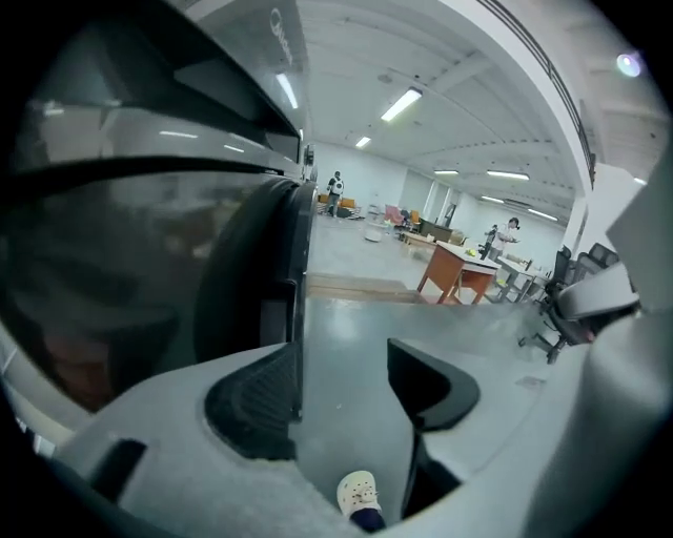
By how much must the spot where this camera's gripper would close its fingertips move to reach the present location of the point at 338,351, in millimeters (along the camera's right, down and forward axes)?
(-24, 372, 630)

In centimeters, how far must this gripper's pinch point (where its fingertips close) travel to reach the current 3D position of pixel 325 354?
71.4

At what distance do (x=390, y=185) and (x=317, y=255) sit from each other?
523.4 centimetres

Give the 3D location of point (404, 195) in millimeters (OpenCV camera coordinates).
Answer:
(2627, -2976, 6036)

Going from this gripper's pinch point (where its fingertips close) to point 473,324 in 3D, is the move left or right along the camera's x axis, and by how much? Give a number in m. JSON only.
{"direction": "right", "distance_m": 1.144}

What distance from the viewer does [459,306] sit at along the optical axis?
130.6cm

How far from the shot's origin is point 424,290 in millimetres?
1717

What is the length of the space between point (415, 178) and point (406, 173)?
1.514ft

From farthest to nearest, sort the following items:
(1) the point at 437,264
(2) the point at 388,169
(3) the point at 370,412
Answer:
(2) the point at 388,169 > (1) the point at 437,264 > (3) the point at 370,412

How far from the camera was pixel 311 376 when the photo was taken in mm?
603

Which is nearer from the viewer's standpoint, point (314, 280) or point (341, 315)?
point (341, 315)

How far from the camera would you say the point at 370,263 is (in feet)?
8.326

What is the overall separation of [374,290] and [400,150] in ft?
17.529

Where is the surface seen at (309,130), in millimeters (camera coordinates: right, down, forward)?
(-1058, -4567, 4277)

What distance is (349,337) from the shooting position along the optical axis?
2.714ft

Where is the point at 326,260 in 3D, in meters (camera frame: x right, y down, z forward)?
(-0.219, -0.104, 2.330)

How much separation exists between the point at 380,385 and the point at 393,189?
6.770 metres

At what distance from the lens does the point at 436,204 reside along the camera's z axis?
240.68 inches

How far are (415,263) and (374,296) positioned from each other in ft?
6.631

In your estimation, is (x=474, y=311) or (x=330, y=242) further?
(x=330, y=242)

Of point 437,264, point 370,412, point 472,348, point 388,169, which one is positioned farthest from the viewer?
point 388,169

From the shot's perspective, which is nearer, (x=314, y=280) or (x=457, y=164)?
(x=314, y=280)

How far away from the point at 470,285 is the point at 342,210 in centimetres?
502.7

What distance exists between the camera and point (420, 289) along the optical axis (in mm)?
1633

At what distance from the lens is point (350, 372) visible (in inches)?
25.65

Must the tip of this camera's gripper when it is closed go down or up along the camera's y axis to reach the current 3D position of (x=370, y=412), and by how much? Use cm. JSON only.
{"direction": "down", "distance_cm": 53.7}

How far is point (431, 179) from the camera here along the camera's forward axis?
575.4cm
